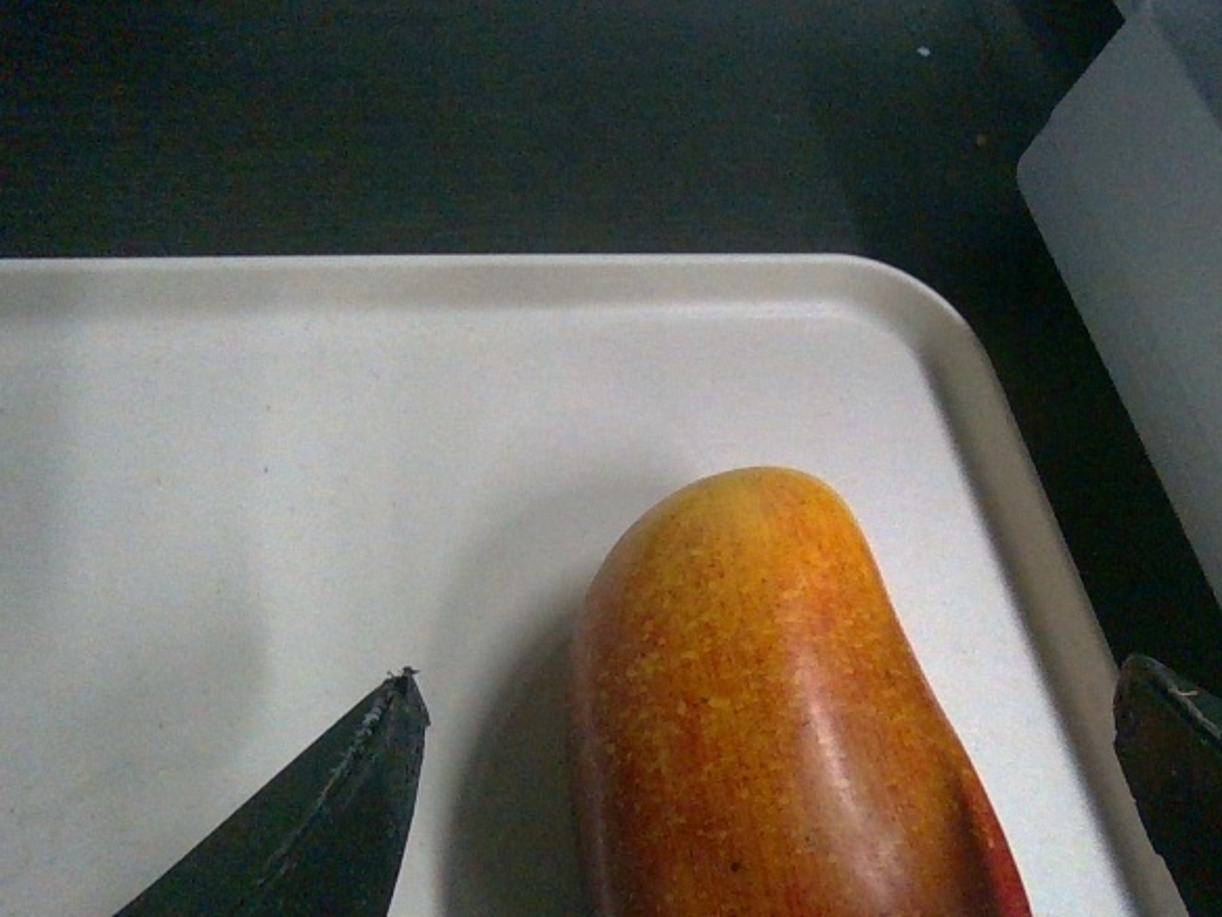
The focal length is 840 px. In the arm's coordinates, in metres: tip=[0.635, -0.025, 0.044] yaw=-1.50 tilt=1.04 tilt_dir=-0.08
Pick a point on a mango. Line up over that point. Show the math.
Mango: at (785, 733)
Where the gripper would land: (757, 716)
Error right in the picture ≈ 0.003 m
Error up in the picture ≈ -0.002 m
Picture right, in the arm's axes = (cos(yaw), sin(yaw)) = (cos(-1.50), sin(-1.50)) = (0.071, -0.997)
Picture up, in the arm's axes = (-sin(yaw), cos(yaw)) = (0.997, 0.071)
Move = error right × picture right + error up × picture up = 0.003 × (0.071, -0.997) + (-0.002) × (0.997, 0.071) = (-0.002, -0.003) m
Goal = tip + move = (0.635, -0.025) + (-0.002, -0.003) = (0.633, -0.028) m
Distance to move = √((-0.002)² + (-0.003)²) = 0.004 m
Lined up already (within 0.02 m)? 0.004 < 0.02, so yes
